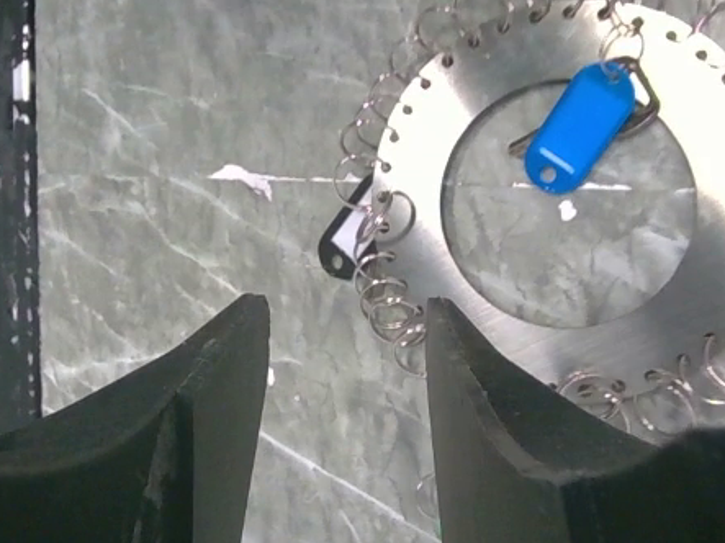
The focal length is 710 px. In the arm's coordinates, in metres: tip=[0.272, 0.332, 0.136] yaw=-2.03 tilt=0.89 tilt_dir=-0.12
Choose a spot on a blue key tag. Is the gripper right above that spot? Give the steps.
Blue key tag: at (589, 113)
Where the gripper would land: (485, 262)
Gap right in the image: about 0.038 m
Gap up in the image: about 0.052 m
Image right, in the arm's axes = (cos(yaw), sin(yaw)) = (cos(-2.03), sin(-2.03)) = (-0.443, -0.896)
Image up, in the arm's axes = (-sin(yaw), cos(yaw)) = (0.896, -0.443)
Move = gap right * image right + gap up * image up = 0.038 * (-0.443, -0.896) + 0.052 * (0.896, -0.443) = (0.030, -0.057) m
New position = tip + move = (0.272, 0.332) + (0.030, -0.057) = (0.302, 0.275) m
Distance to move = sqrt(0.030^2 + (-0.057)^2) = 0.064 m
Lined up (within 0.02 m)? 0.064 >= 0.02, so no
